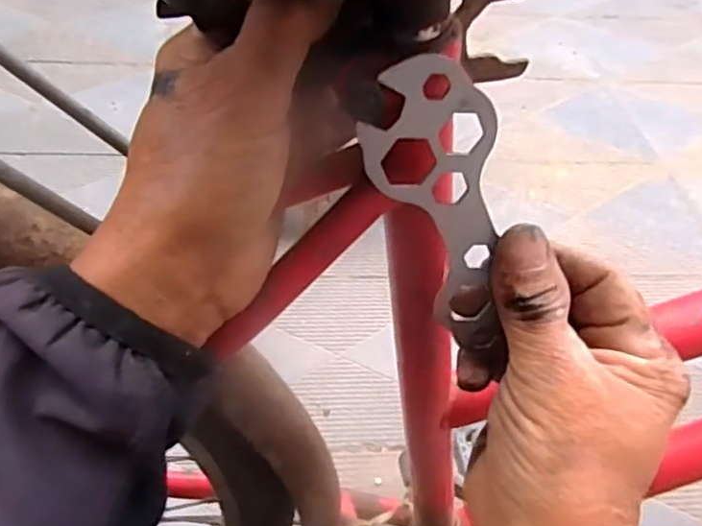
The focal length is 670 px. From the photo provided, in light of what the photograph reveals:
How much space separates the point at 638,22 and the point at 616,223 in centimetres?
80.0

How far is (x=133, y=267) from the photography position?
0.196 meters

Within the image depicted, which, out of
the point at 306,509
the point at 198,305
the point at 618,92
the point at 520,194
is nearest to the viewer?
the point at 198,305

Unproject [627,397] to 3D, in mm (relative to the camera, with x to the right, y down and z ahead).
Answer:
(93, 46, 241)

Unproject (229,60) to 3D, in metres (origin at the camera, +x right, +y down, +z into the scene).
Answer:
(-0.037, -0.062, 0.203)

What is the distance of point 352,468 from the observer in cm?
85.9

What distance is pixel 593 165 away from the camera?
1.384 m

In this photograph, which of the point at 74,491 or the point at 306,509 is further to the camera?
the point at 306,509

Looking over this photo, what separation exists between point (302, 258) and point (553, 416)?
4.09 inches

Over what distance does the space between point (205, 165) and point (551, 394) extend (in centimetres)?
13.8

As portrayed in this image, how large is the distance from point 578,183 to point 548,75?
0.339m

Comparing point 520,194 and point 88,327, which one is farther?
point 520,194

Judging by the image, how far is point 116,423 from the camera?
0.183 meters

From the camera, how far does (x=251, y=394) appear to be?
332 millimetres

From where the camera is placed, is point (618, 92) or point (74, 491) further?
point (618, 92)

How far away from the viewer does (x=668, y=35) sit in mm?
1787

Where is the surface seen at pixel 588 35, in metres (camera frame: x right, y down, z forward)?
(0.575, -0.558, 1.740)

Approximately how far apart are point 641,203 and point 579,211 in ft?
0.423

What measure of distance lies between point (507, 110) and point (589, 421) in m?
1.270

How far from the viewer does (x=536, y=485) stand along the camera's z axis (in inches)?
9.21

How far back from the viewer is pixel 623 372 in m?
0.246

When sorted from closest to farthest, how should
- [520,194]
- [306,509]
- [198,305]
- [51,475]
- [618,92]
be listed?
[51,475], [198,305], [306,509], [520,194], [618,92]

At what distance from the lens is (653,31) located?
70.85 inches
